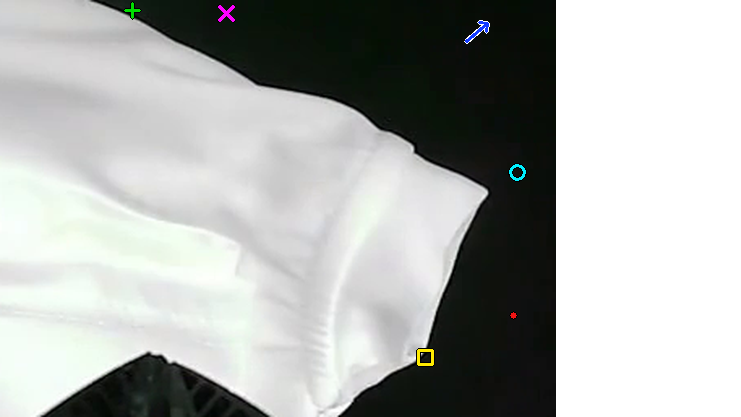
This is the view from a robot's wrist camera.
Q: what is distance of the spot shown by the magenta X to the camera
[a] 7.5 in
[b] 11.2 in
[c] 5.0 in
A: a
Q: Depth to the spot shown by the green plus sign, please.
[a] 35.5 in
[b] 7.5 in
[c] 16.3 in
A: b
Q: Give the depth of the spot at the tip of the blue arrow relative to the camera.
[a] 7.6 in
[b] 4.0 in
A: a
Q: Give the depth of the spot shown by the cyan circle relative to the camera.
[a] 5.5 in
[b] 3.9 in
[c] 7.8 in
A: c
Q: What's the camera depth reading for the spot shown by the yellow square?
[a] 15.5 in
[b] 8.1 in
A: b
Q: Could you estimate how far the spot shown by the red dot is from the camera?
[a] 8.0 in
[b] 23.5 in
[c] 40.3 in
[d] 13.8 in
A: a
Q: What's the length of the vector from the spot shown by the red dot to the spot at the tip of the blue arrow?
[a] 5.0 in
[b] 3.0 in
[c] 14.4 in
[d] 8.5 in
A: b
